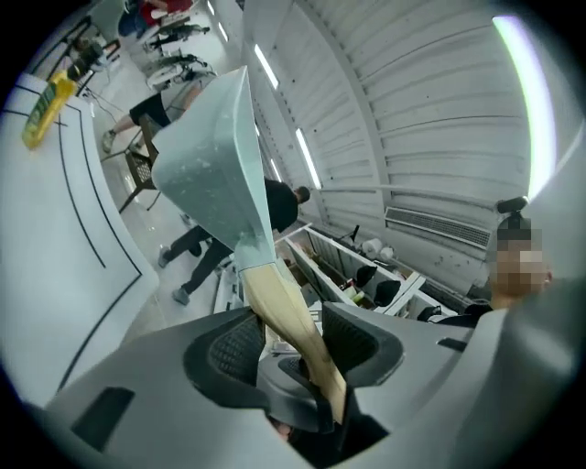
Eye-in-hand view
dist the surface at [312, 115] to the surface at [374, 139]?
Roughly 1.49 m in a straight line.

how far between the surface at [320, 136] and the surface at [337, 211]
Estimated: 1.70 m.

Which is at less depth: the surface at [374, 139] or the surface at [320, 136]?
The surface at [374, 139] is nearer.

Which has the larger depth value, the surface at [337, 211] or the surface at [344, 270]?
The surface at [337, 211] sits farther back.

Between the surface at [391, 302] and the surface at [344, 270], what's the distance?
My estimate is 0.90 m.

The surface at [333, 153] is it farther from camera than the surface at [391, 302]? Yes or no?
Yes.

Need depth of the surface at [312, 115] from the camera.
Its depth is about 2.12 m.

